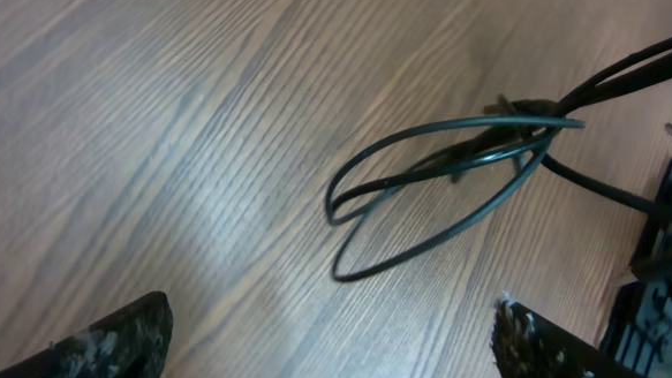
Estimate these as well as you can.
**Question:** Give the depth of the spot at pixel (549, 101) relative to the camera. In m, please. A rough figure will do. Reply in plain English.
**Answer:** The z-distance from the camera to the spot at pixel (549, 101) is 0.42 m.

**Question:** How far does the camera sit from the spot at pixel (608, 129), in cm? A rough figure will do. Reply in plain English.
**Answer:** The spot at pixel (608, 129) has a depth from the camera of 46 cm.

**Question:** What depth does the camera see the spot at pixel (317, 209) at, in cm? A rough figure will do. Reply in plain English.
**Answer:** In camera coordinates, the spot at pixel (317, 209) has a depth of 32 cm.

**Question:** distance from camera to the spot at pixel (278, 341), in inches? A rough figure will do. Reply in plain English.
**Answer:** The distance from the camera to the spot at pixel (278, 341) is 11 in.

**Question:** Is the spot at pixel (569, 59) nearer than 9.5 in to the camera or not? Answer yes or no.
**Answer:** no

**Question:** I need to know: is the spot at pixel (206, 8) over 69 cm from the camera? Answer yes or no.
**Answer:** no

